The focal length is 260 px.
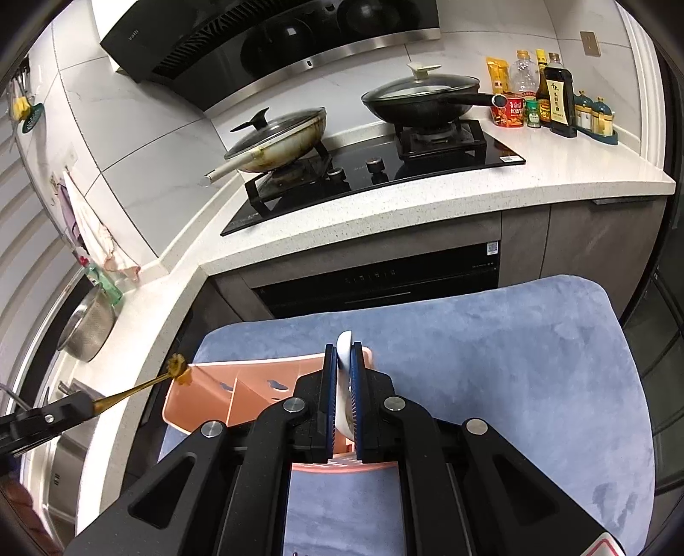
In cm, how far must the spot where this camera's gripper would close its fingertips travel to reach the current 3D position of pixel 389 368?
18.8

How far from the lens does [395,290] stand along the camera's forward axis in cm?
60.0

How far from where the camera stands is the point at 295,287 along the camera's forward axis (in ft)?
2.048

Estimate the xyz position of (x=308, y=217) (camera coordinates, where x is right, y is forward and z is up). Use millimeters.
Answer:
(-73, 529, 145)

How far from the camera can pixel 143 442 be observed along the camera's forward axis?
332 mm

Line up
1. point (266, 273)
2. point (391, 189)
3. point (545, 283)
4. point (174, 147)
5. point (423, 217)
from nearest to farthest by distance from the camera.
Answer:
point (545, 283)
point (423, 217)
point (391, 189)
point (266, 273)
point (174, 147)

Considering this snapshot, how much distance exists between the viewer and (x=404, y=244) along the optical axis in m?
0.503

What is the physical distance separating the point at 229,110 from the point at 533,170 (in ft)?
3.373

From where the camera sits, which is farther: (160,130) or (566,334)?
(160,130)

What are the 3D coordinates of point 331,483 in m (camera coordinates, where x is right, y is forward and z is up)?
(-0.013, 0.225, -0.206)

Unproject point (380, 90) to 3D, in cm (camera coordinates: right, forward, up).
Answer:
(10.0, 57.9, 54.5)

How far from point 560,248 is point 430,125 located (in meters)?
0.428

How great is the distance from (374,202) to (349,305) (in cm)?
26.8

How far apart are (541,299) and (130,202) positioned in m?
0.885

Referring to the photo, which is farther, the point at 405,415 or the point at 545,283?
the point at 545,283

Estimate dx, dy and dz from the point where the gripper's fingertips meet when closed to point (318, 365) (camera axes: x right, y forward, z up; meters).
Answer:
(-0.019, 0.052, -0.018)

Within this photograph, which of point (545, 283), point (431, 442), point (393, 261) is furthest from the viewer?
point (393, 261)

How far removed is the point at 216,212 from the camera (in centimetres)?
82.3

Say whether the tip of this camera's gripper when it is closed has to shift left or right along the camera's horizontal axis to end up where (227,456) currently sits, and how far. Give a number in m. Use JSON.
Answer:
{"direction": "left", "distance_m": 0.034}

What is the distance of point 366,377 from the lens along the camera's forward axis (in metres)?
0.096

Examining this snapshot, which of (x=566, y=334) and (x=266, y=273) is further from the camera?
(x=266, y=273)

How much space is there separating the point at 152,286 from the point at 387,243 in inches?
25.57

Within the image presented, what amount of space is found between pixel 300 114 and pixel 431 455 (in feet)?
2.442

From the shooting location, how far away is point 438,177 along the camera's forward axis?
475mm

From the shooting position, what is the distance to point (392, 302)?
62.8 centimetres

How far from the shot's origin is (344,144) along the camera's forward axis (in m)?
0.865

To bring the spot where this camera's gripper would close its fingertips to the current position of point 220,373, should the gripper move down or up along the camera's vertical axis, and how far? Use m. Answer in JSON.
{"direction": "down", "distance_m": 0.040}
